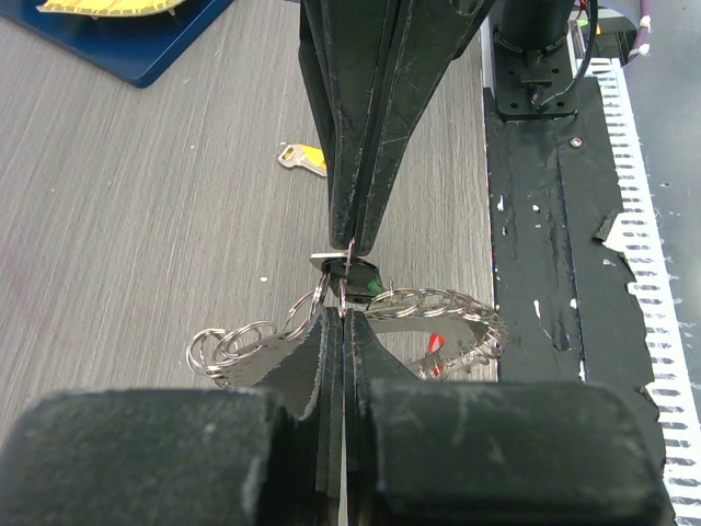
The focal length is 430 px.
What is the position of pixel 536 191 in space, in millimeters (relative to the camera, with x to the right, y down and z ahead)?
(157, -63, 364)

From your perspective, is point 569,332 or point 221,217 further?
point 221,217

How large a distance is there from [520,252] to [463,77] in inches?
7.68

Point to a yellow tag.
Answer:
[313,155]

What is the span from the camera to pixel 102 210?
42.2 centimetres

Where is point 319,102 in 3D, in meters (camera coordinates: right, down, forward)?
(-0.011, -0.058, 0.153)

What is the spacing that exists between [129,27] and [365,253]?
1.785ft

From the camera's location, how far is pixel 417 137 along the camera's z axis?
0.40 m

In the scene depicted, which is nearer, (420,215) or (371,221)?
(371,221)

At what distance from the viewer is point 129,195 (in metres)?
0.42

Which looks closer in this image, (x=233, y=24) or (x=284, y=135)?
(x=284, y=135)

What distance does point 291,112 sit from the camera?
0.44m

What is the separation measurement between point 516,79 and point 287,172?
0.765 feet

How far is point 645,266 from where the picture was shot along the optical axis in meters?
0.33

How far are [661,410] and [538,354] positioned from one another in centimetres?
8.4

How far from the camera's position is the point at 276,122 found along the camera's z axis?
1.427ft

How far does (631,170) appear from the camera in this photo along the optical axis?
35.9 cm

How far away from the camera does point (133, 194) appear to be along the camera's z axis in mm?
425
